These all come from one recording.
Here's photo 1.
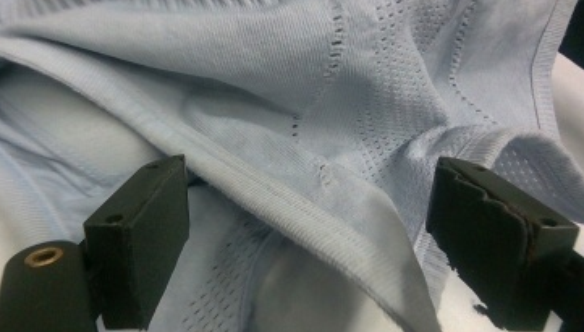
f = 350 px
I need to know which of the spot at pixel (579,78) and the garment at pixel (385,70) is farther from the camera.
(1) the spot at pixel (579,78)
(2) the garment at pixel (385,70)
(1)
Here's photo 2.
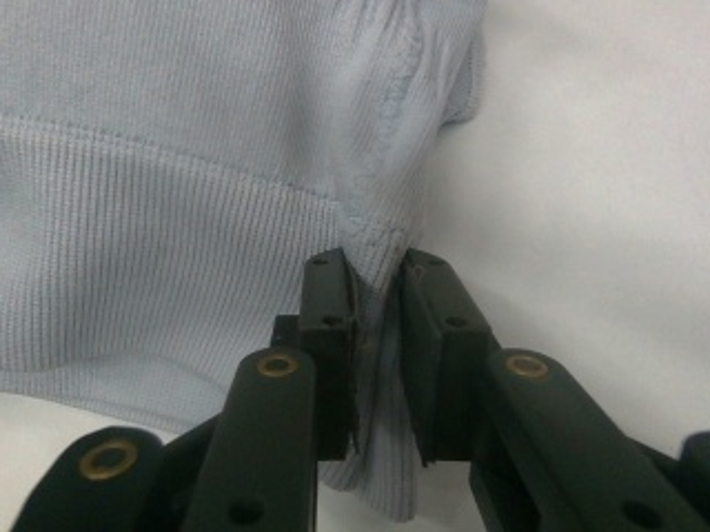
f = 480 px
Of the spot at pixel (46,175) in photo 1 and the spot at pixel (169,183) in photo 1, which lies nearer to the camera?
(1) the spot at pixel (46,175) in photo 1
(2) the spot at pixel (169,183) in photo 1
(2)
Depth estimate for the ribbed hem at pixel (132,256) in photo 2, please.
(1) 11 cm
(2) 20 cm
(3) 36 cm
(1)
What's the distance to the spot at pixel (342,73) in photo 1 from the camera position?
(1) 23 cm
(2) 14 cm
(2)
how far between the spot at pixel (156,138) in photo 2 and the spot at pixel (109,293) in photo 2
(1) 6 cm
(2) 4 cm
(2)
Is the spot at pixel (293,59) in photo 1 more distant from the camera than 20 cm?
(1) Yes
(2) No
(2)
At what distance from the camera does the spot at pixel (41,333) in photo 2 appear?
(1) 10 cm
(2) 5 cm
(1)
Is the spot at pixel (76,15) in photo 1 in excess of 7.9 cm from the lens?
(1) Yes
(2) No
(1)
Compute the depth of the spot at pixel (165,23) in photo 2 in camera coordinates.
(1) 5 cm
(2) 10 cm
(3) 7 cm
(2)
